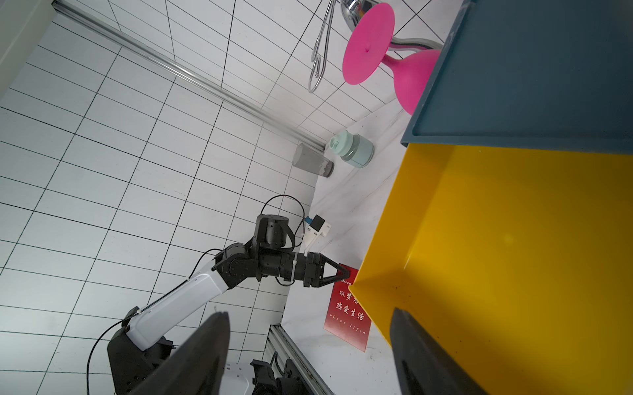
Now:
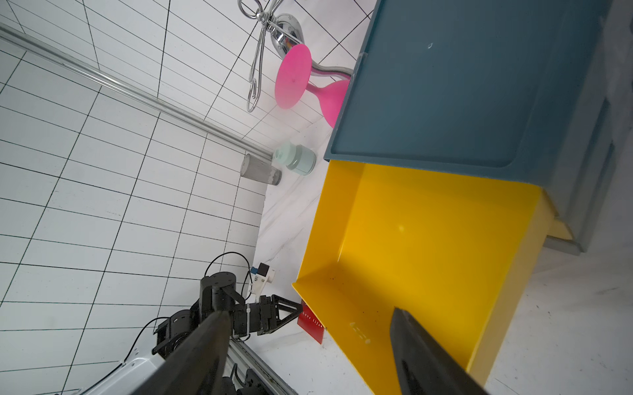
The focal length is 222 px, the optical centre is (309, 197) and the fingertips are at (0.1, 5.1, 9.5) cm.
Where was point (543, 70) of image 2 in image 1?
out of view
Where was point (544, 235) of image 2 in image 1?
out of view
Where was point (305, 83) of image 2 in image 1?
[381, 53]
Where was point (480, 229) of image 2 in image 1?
out of view
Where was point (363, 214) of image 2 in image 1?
[442, 214]
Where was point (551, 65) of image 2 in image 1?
out of view
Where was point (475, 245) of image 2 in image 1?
out of view
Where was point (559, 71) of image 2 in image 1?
out of view
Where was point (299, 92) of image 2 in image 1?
[372, 66]
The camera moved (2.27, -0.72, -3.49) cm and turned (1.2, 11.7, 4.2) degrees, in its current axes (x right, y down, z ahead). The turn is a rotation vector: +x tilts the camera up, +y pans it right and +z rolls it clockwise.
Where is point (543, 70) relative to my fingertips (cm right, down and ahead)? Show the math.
In image 1: out of view, so can't triangulate
Depth ~ 12.0 cm
Right of the camera ~ 12.8 cm
Down from the camera ~ -6.4 cm
From the fingertips = (right, down, depth) - fingertips = (12.8, -6.4, 12.0) - (0.1, 5.1, 9.5) = (12.7, -11.5, 2.5) cm
Is that point where the fingertips would close? no
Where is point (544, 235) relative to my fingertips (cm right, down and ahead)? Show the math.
In image 1: out of view, so can't triangulate
Depth ~ 13.9 cm
Right of the camera ~ 14.8 cm
Down from the camera ~ 2.2 cm
From the fingertips = (right, down, depth) - fingertips = (14.8, 2.2, 13.9) - (0.1, 5.1, 9.5) = (14.7, -2.9, 4.4) cm
Is that point where the fingertips would close? no
